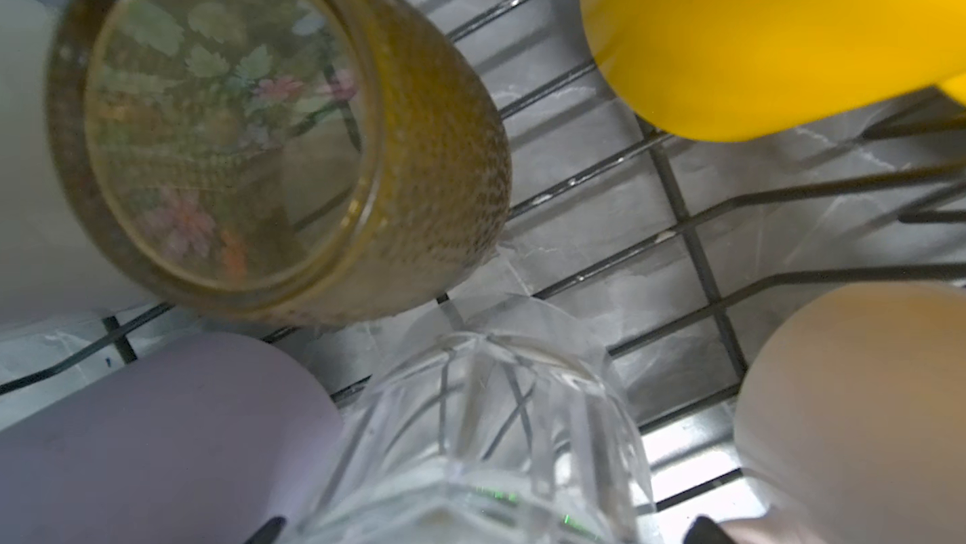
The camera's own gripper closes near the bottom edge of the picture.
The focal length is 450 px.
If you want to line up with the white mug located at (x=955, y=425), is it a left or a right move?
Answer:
That's right.
